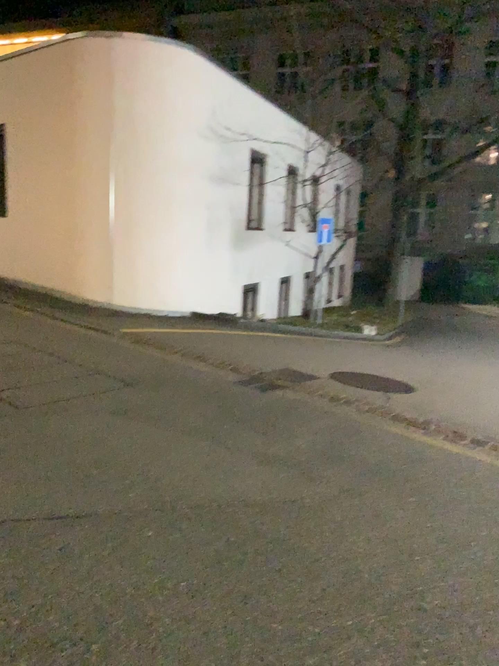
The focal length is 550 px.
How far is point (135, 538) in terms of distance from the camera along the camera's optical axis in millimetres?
2816

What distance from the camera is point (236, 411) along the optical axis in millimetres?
4930

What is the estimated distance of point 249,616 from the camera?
2.33 m

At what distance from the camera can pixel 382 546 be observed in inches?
117

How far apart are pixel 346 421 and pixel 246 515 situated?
6.46 ft

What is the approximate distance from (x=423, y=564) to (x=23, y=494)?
222 centimetres

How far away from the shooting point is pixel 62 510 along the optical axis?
3.02 m

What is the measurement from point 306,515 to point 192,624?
113cm

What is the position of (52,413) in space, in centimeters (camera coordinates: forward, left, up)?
(438, 156, -70)

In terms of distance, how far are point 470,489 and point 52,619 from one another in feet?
9.19

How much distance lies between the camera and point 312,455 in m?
4.11

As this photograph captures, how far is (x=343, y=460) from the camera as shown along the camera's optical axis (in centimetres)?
407

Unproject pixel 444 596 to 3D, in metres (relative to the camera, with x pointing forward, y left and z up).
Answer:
(2.61, -0.93, -1.27)

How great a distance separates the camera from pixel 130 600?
2.35m

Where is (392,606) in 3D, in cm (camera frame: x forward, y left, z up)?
(250, -65, -127)

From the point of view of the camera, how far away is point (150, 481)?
346cm
